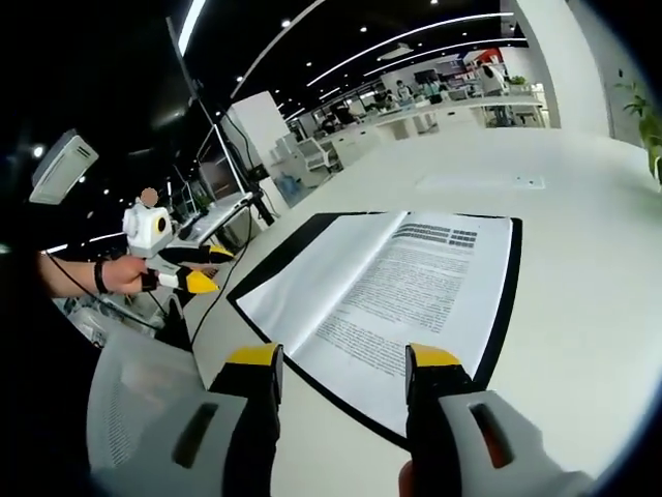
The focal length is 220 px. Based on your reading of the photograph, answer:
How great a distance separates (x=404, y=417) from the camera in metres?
0.130

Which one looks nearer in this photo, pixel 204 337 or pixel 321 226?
pixel 204 337

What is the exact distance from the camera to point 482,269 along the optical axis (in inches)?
8.37

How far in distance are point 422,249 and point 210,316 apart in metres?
0.436

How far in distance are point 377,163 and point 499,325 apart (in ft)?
2.445

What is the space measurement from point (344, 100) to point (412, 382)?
18.984 ft

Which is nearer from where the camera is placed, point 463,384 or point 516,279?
point 463,384

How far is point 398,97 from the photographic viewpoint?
13.804 feet

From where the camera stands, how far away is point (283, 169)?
3.974 meters

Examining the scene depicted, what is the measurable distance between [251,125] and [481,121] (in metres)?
4.107

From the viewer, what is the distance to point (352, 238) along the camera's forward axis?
1.288ft

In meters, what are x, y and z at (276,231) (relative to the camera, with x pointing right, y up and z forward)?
(-0.187, 0.065, 0.627)

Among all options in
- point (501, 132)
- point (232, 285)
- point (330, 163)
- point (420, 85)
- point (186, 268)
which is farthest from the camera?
point (420, 85)

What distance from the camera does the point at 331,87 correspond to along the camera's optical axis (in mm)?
4474

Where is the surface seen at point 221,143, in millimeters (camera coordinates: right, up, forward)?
(-335, 312, 499)

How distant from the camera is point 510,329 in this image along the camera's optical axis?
0.490 ft

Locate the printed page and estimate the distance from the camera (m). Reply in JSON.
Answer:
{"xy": [415, 281], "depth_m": 0.245}

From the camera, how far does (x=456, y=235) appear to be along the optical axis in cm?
27.3
